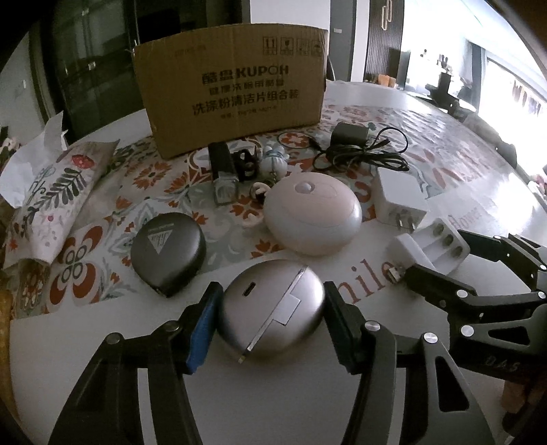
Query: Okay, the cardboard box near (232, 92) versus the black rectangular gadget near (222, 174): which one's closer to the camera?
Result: the black rectangular gadget
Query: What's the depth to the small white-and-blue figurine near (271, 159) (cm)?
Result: 17cm
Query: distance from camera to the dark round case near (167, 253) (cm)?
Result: 11cm
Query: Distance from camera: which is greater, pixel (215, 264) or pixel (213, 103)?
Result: pixel (213, 103)
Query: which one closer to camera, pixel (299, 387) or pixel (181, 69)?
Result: pixel (299, 387)
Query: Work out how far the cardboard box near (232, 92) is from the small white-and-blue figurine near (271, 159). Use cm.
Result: 10cm
